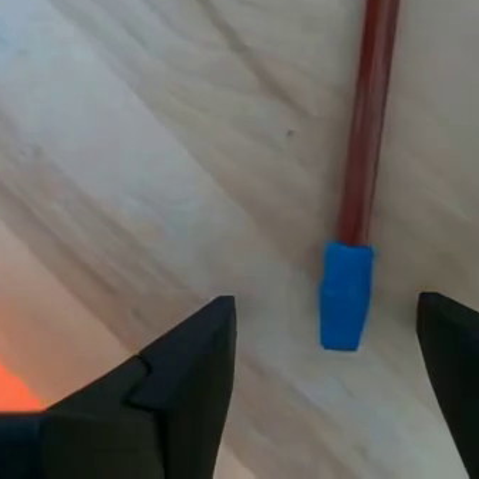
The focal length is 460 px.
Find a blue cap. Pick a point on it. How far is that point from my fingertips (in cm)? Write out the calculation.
Where the fingertips would meet: pixel (325, 308), depth ≈ 11.0 cm
Blue cap: pixel (343, 297), depth ≈ 10.8 cm
Ahead = object depth - fingertip depth = 10.8 - 11.0 = -0.2 cm
Right of the fingertips ≈ 0.4 cm
Down from the fingertips ≈ -0.3 cm
Distance = √(ahead² + right² + down²) = √((-0.2)² + 0.4² + (-0.3)²) = 0.5 cm
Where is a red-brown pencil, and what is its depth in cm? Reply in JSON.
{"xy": [371, 110], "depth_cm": 10.3}
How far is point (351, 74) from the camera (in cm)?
10.3
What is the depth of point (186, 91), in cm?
10.5
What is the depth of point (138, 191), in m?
0.110
